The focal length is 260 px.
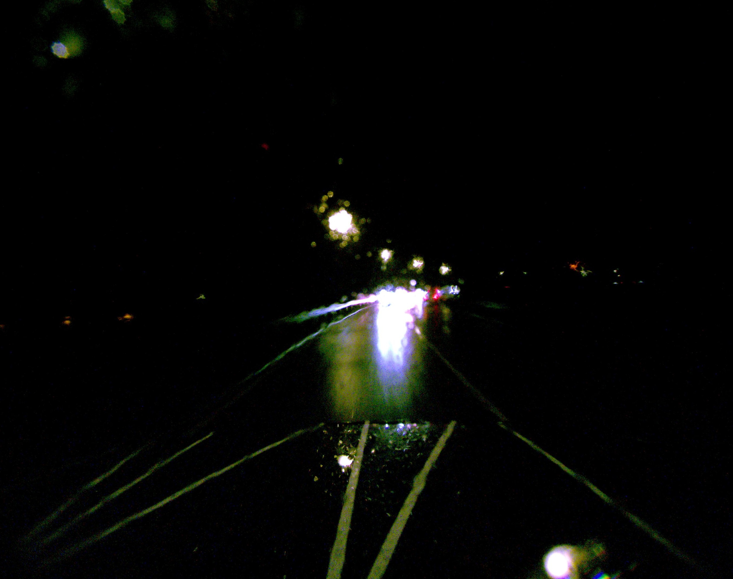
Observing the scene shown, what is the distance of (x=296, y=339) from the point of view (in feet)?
28.3

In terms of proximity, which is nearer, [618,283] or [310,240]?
[618,283]

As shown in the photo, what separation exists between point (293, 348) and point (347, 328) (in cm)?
441

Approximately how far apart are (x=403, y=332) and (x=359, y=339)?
217cm

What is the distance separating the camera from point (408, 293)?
45.8 meters

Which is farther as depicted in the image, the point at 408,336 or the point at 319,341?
the point at 408,336

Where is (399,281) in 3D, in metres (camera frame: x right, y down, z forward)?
(7.78, -2.67, 64.14)

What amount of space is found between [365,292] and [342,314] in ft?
126

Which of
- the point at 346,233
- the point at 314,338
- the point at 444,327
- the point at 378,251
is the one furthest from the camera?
the point at 378,251

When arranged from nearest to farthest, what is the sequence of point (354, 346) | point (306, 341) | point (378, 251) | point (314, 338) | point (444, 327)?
point (354, 346)
point (306, 341)
point (314, 338)
point (444, 327)
point (378, 251)

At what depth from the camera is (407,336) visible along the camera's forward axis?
375 inches

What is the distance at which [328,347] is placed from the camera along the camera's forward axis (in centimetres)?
785

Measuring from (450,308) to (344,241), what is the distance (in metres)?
10.6

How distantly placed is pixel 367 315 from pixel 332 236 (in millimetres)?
6218

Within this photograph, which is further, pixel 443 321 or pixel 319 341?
pixel 443 321

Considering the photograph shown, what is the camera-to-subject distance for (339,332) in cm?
1069

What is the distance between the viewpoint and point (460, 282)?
46.9 m

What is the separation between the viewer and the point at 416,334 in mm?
9683

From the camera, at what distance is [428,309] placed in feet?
88.9

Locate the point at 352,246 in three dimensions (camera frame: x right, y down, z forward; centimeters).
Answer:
(-132, -388, 2155)

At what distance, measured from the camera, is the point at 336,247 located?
776 inches

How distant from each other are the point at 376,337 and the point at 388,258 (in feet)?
113

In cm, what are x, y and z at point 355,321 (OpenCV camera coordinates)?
(-69, 161, 1409)
